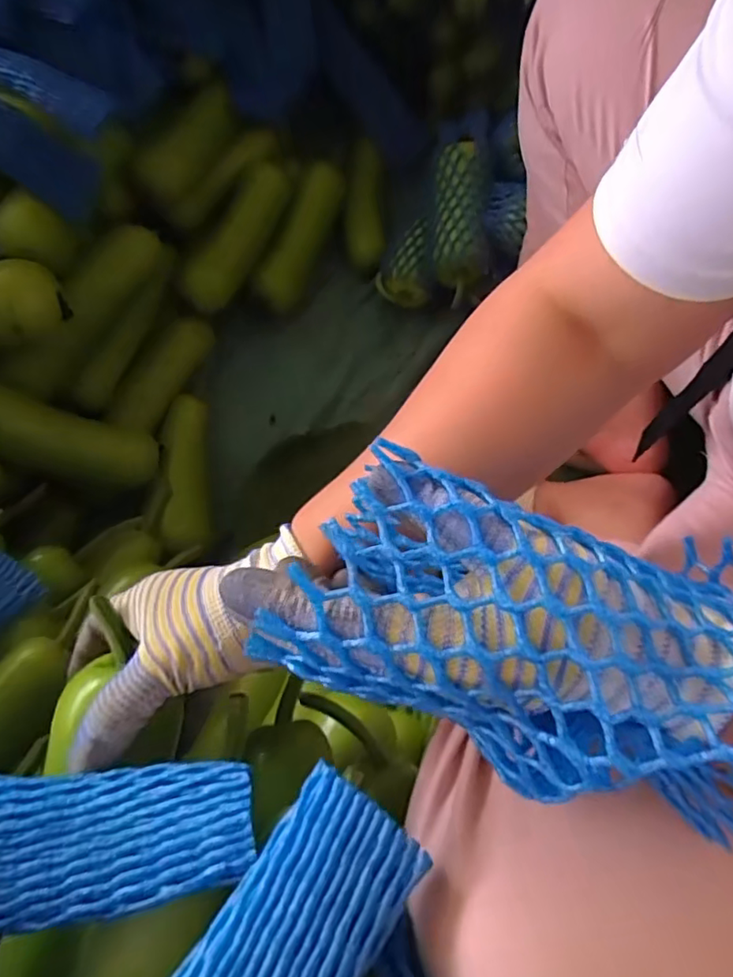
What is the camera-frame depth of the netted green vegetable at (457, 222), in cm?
66.3
